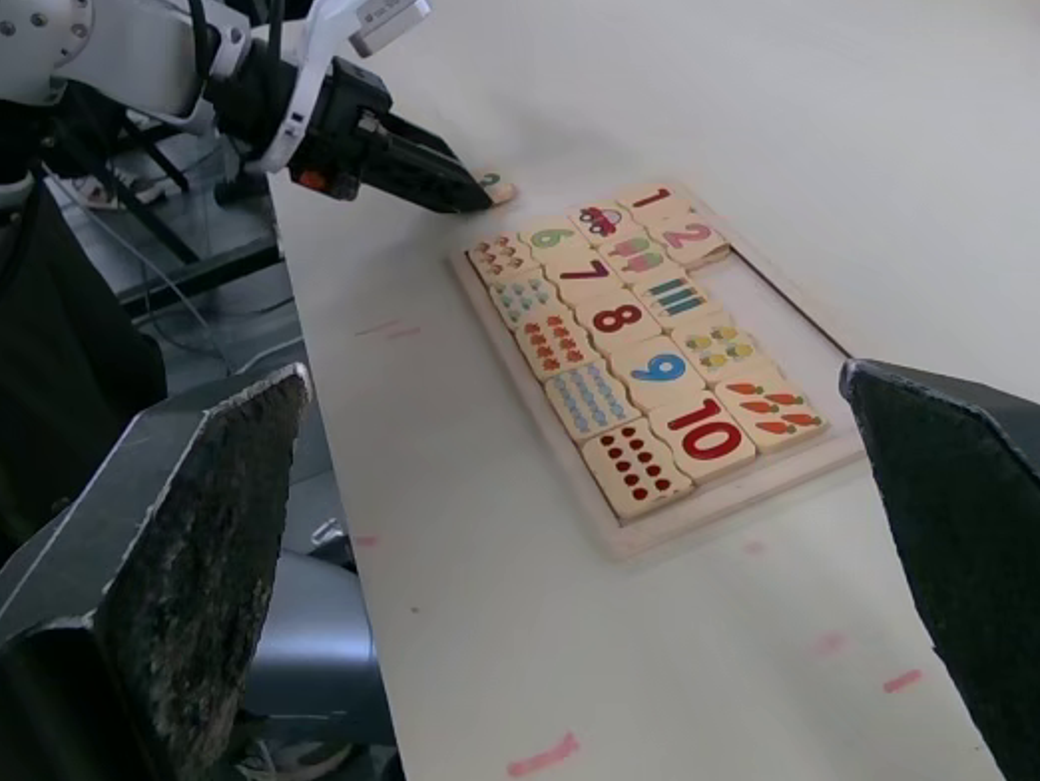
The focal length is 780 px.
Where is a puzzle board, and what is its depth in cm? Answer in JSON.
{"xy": [674, 381], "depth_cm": 30.3}
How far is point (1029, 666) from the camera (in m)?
0.068
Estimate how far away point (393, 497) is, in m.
0.293
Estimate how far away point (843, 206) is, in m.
0.370
